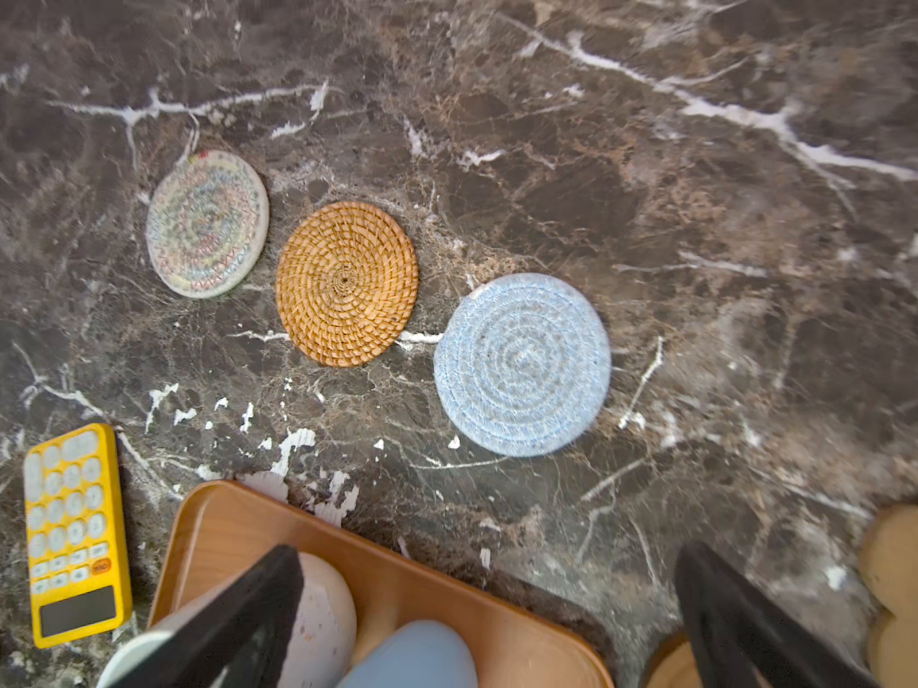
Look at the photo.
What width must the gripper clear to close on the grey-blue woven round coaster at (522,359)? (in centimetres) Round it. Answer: 10 centimetres.
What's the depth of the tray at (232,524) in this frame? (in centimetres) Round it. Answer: 27 centimetres.
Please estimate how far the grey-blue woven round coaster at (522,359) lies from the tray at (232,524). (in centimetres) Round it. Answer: 23 centimetres.
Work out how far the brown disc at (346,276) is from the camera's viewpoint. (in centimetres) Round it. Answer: 27 centimetres.
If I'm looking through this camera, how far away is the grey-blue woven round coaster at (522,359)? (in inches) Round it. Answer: 9 inches.
